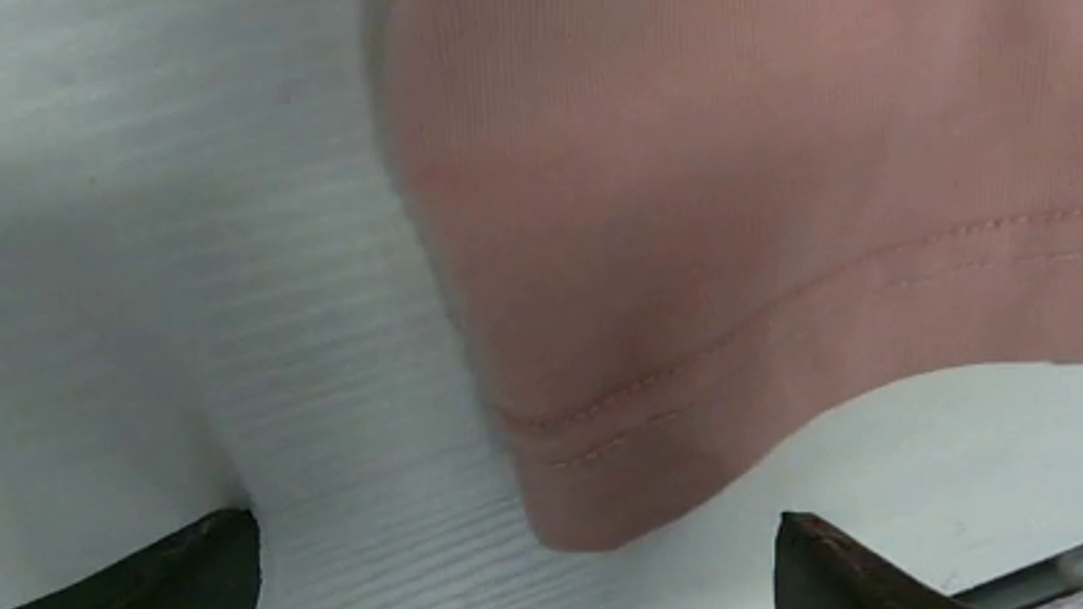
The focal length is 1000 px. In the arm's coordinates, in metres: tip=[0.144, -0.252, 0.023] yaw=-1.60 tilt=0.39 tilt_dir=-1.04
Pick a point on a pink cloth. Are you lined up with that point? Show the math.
Pink cloth: pixel (801, 103)
Going straight down, the gripper lands at: (490, 485)
Error right in the picture ≈ 0.044 m
Error up in the picture ≈ 0.057 m
Picture right, in the arm's axes = (cos(yaw), sin(yaw)) = (cos(-1.60), sin(-1.60)) = (-0.029, -1.000)
Picture up, in the arm's axes = (-sin(yaw), cos(yaw)) = (1.000, -0.029)
Move = error right × picture right + error up × picture up = 0.044 × (-0.029, -1.000) + 0.057 × (1.000, -0.029) = (0.056, -0.046) m
Goal = tip + move = (0.144, -0.252) + (0.056, -0.046) = (0.200, -0.298) m
Distance to move = √(0.056² + (-0.046)²) = 0.072 m
Lined up (within 0.02 m)? 0.072 ≥ 0.02, so no
